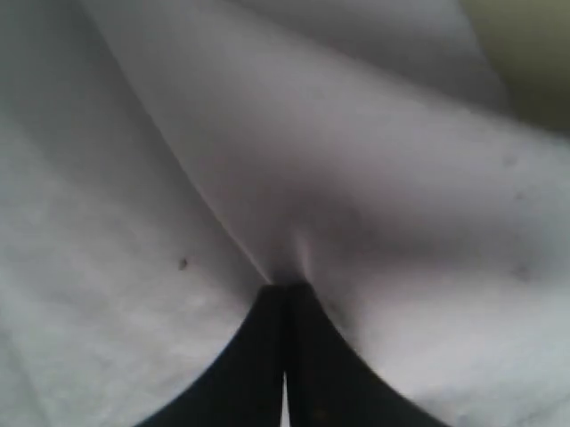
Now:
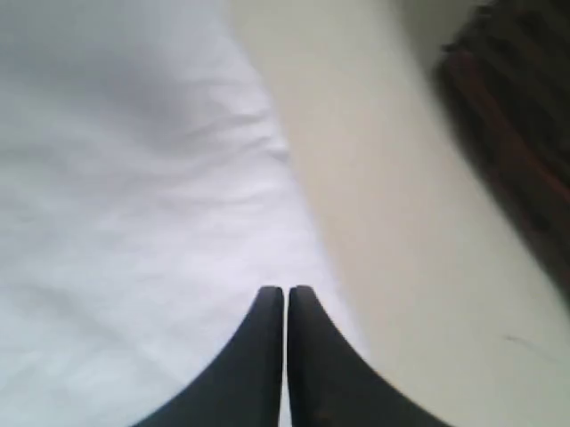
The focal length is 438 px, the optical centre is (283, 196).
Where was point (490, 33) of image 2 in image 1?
out of view
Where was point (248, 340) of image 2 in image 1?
on the gripper
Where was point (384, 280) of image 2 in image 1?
out of view
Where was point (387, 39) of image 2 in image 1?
out of view
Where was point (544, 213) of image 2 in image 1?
out of view
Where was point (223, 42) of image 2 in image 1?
out of view
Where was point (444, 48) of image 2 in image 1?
out of view
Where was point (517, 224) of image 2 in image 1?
out of view
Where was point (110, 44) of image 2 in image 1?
out of view
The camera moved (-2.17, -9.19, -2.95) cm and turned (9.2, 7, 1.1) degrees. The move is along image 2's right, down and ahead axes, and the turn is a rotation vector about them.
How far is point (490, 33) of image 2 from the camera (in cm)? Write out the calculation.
Match in image 1: out of view, so can't triangulate
Depth ~ 18.4 cm
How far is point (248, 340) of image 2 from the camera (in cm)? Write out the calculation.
Match in image 1: it moves with the camera, so can't triangulate
Depth ~ 8.7 cm
